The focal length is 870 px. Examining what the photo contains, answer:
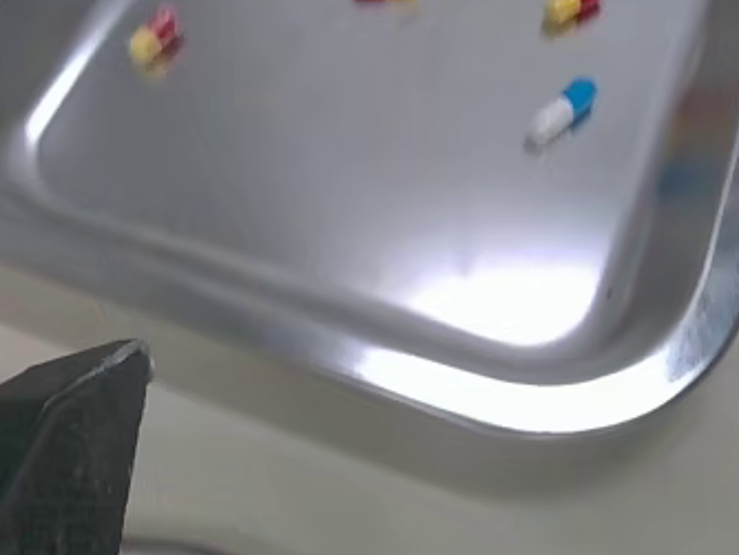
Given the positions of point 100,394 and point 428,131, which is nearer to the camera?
point 100,394

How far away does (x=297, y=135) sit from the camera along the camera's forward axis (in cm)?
24.2

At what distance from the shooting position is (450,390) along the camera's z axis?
0.17 metres

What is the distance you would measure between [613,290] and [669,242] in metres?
0.02

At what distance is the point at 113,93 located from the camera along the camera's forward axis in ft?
0.83

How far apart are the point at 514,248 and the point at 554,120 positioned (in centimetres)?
3.9

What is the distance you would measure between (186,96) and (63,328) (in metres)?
0.08

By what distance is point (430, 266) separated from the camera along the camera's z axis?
21.8 centimetres

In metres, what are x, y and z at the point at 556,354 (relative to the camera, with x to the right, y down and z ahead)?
(0.043, 0.018, 0.202)

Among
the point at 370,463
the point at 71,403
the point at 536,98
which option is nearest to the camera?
the point at 71,403

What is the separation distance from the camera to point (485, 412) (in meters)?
0.17

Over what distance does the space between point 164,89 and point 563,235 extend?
0.12 m

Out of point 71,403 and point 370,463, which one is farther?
point 370,463

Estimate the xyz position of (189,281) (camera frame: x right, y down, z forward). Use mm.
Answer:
(-40, 1, 193)

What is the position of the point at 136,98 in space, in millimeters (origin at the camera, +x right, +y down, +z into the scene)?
(-67, -51, 252)

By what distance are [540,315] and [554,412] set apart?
0.05 meters

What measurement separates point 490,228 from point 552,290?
0.02m

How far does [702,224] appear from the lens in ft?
0.63

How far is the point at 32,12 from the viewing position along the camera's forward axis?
10.14 inches

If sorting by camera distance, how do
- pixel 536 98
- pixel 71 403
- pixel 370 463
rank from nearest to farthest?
pixel 71 403 < pixel 370 463 < pixel 536 98

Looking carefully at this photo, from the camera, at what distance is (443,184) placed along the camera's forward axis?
23.0 centimetres

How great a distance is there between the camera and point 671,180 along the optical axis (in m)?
0.22
